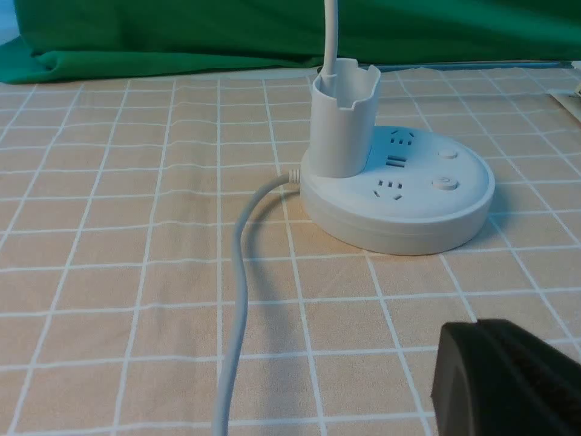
Looking at this photo, is the spot at (284, 74) farther from the camera than the spot at (465, 344)?
A. Yes B. No
A. Yes

How far off is the spot at (423, 289) from whoever took this picture?
A. 32.9 centimetres B. 60.6 centimetres
A. 32.9 centimetres

Say which is nearer to the lens: the spot at (137, 255) or the spot at (222, 168).
A. the spot at (222, 168) B. the spot at (137, 255)
B. the spot at (137, 255)

Would the spot at (469, 209) be more than 20 centimetres from the camera in this shot?
A. No B. Yes
B. Yes

Estimate the camera's range to the spot at (221, 311).
A. 30.8 centimetres B. 53.1 centimetres C. 91.4 centimetres
A. 30.8 centimetres

